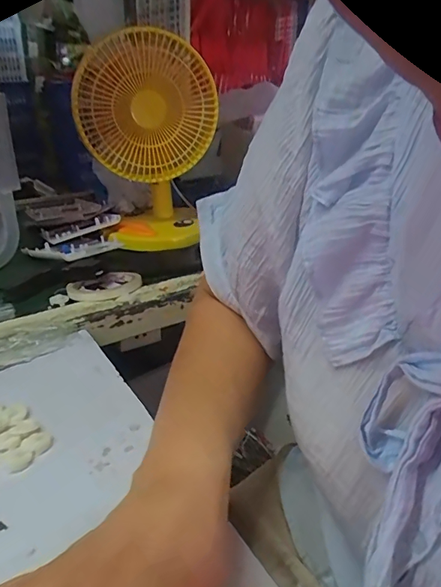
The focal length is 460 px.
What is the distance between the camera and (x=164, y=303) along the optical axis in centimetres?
59.6

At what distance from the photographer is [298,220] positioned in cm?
27.4

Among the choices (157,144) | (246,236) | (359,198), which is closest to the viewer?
(359,198)

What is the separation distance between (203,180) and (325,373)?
3.114 feet

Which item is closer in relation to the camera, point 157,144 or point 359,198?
point 359,198

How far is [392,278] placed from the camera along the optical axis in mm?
223

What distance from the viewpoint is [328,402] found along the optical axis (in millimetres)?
257

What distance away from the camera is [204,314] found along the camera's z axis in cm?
38.6

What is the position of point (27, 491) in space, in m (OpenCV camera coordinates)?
(-0.146, 0.149, 0.345)

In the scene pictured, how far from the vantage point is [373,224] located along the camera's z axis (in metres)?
0.22

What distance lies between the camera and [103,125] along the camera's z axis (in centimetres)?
67.6

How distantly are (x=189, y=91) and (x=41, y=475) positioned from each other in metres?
0.57

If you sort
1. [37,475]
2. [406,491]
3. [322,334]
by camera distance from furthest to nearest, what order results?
[37,475], [322,334], [406,491]

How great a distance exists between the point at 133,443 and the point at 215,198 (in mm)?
222

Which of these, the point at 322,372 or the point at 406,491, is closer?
the point at 406,491

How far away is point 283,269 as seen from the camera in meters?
0.28

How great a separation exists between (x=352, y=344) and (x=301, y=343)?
0.04 meters

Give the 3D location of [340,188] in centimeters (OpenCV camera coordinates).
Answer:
(6.1, -5.4, 23.3)

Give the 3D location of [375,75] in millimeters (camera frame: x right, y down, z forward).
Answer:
(75, -106, 223)

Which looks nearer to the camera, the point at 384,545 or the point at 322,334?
the point at 384,545

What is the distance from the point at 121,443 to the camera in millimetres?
390

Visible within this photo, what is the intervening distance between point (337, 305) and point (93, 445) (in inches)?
9.91

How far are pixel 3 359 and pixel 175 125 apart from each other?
432 mm
